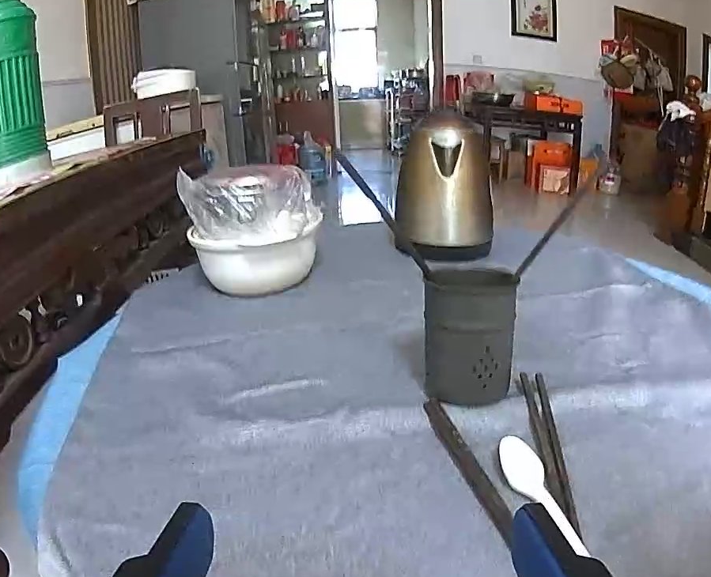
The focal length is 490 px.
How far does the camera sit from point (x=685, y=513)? 26.4 cm
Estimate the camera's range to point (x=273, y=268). 62.4 cm
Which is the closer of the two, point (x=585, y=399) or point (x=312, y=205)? Point (x=585, y=399)
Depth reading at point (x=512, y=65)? 430.8 cm
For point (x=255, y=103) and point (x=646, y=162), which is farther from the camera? Point (x=646, y=162)
